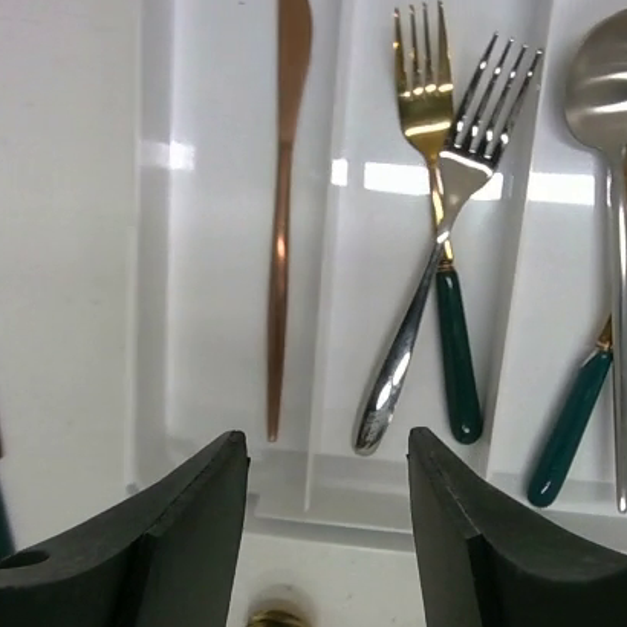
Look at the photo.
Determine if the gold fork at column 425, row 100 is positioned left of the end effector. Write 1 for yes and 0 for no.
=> 0
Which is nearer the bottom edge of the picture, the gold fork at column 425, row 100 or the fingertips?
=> the fingertips
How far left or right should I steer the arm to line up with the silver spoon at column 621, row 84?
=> 11.7 cm to the right
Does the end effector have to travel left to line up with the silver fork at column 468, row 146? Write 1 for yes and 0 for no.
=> 0
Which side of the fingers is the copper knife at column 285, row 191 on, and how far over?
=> 2.3 cm to the left
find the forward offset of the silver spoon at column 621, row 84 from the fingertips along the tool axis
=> 16.1 cm
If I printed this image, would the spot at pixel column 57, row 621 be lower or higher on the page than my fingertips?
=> lower
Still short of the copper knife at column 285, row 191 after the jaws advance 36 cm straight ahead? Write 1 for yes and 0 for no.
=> 0
